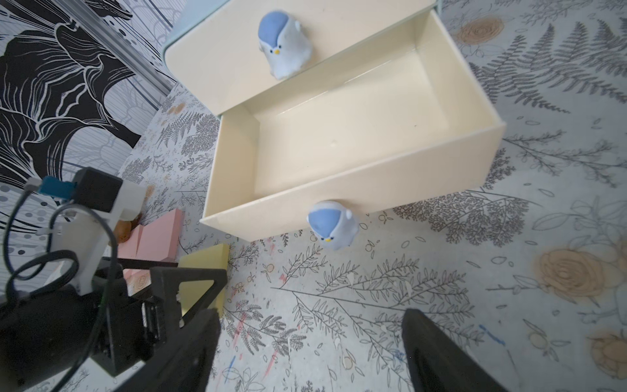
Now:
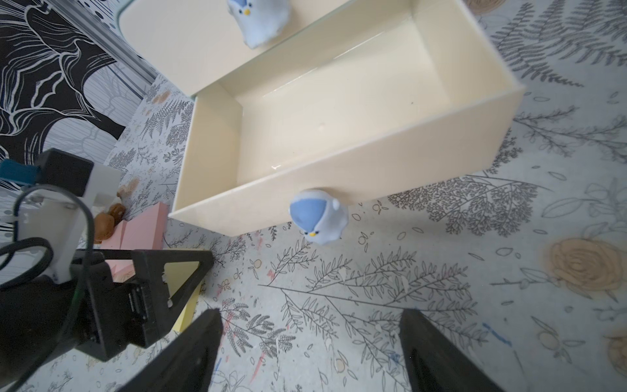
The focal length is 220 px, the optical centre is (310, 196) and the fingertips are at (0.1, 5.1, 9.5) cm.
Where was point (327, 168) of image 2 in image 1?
[342, 183]
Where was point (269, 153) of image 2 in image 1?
[285, 165]
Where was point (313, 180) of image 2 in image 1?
[329, 193]
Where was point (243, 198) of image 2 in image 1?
[265, 208]
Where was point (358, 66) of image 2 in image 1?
[367, 91]
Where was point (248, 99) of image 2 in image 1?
[265, 116]
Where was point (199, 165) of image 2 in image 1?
[223, 177]
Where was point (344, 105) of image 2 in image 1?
[354, 125]
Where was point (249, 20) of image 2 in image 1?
[277, 58]
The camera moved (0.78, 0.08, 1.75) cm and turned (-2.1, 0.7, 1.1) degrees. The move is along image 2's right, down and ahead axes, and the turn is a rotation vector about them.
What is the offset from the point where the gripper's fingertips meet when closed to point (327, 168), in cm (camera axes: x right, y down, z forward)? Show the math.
In image 1: (342, 183)
Lens distortion: small
Corrected for the turn = (342, 183) rotated by (2.1, -0.7, -1.1) degrees = (339, 174)
Disparity in x = 339 - 327 = 12 px
Pixels from centre = 339 - 310 = 29 px
Depth = (focal length * move right - pixels from centre * move ahead) / disparity = (220 * 0.78 - 29 * 1.75) / 12 = (171.6 - 50.75) / 12 = 120.85 / 12 = 10.1 cm
Right of the camera = (x - centre x) * depth / focal length = (327 - 310) * 10.1 / 220 = 0.8 cm
Down from the camera = (y - centre y) * depth / focal length = (168 - 196) * 10.1 / 220 = -1.3 cm
From the fingertips = (right, down, depth) - fingertips = (0.8, -1.3, 10.1) - (0.1, 5.1, 9.5) = (0.7, -6.4, 0.6) cm
Between the fingers? no
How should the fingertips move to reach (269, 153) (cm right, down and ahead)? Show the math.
In image 1: (285, 165)
Lens distortion: small
Corrected for the turn = (285, 165) rotated by (2.1, -0.7, -1.1) degrees = (281, 157)
Disparity in x = 281 - 269 = 12 px
Pixels from centre = 281 - 310 = -29 px
Depth = (focal length * move right - pixels from centre * move ahead) / disparity = (220 * 0.78 - (-29) * 1.75) / 12 = (171.6 - (-50.75)) / 12 = 222.35 / 12 = 18.5 cm
Right of the camera: about -3.5 cm
Down from the camera: about -3.4 cm
From the fingertips = (right, down, depth) - fingertips = (-3.5, -3.4, 18.5) - (0.1, 5.1, 9.5) = (-3.6, -8.5, 9.0) cm
Between the fingers? no
